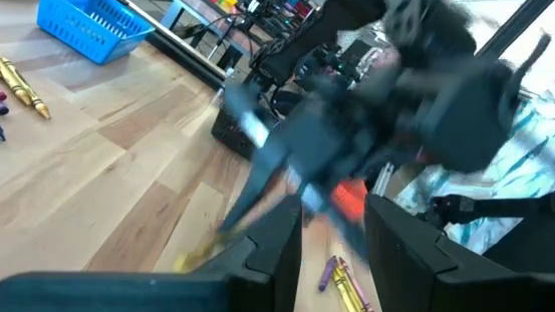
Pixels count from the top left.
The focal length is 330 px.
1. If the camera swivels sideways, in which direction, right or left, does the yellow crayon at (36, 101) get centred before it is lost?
Left.
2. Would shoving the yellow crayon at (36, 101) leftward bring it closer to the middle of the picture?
No.
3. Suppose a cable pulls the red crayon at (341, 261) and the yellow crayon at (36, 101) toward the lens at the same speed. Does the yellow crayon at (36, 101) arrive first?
Yes.
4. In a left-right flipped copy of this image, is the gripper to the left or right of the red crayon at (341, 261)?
Right.
